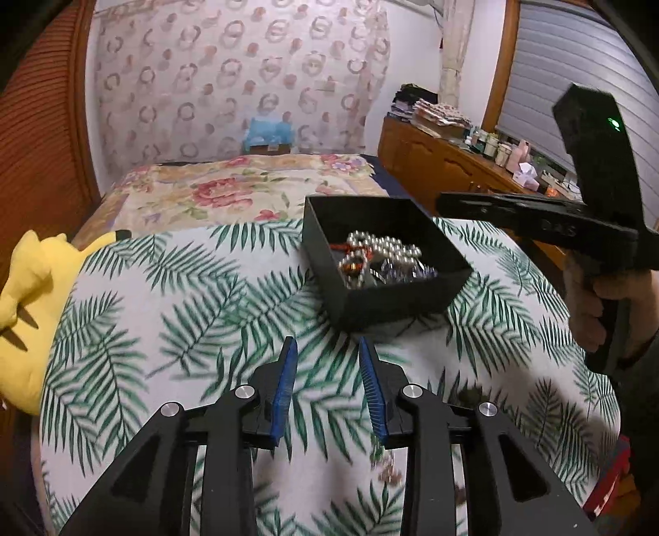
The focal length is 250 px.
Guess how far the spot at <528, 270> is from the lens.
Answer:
Around 32.8 centimeters.
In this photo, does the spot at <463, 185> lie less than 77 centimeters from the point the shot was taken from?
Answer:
No.
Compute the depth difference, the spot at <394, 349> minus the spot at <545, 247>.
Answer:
Close to -67.4 centimeters.
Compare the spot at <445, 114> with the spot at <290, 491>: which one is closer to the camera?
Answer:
The spot at <290, 491>, it seems.
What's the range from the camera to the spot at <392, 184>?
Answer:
The depth is 121.2 centimeters.
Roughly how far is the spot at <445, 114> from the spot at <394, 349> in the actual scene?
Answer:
About 175.2 centimeters, straight-line.
